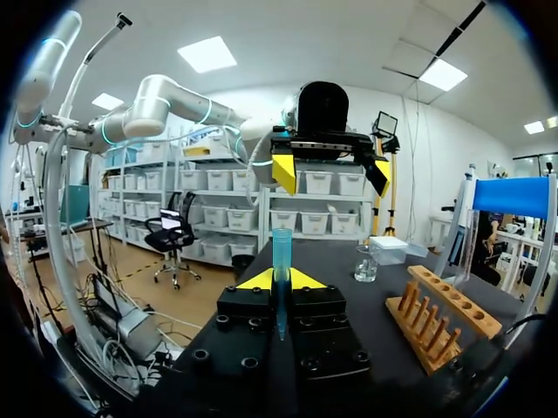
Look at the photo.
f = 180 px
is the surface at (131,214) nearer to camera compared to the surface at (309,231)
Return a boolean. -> False
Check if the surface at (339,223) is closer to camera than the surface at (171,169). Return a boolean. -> True
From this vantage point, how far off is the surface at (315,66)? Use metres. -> 1.88
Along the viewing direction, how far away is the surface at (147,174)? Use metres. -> 2.12
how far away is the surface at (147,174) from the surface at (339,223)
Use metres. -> 2.63
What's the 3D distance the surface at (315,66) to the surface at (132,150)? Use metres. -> 3.21
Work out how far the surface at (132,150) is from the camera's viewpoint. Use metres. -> 2.33
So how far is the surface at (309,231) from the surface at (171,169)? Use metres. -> 2.03
